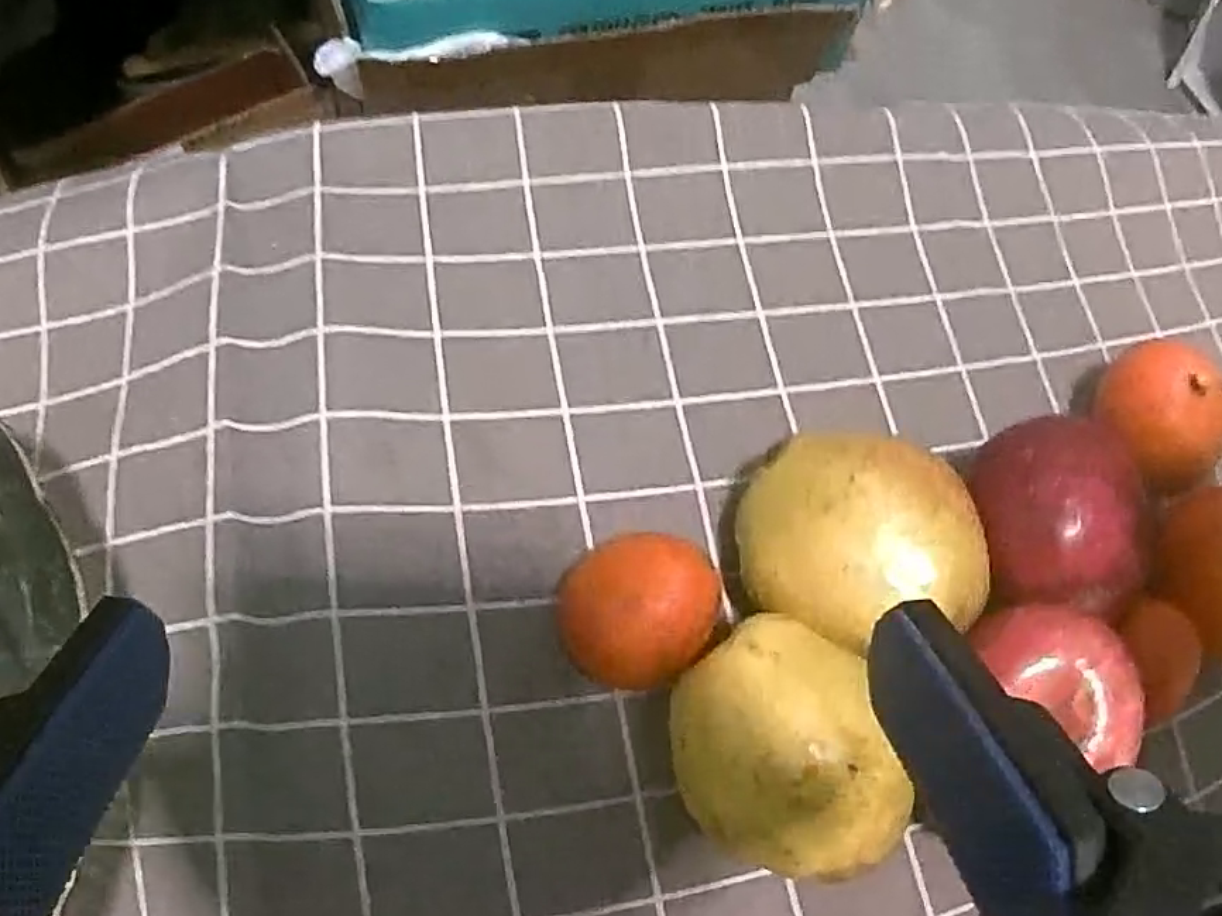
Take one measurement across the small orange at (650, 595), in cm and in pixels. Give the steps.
Physical span ~ 4.7 cm
Endpoints: (578, 667), (697, 549)
Span in pixels = sqrt((697 - 578)**2 + (667 - 549)**2) = 168 px
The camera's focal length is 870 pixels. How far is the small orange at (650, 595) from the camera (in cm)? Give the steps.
Depth = focal length * physical span / span in pixels = 870 * 4.7 / 168 = 24.3 cm
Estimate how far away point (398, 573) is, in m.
0.256
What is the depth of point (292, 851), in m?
0.202
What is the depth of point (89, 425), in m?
0.290
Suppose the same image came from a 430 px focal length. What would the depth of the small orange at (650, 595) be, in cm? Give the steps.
Depth = focal length * physical span / span in pixels = 430 * 4.7 / 168 = 12.0 cm
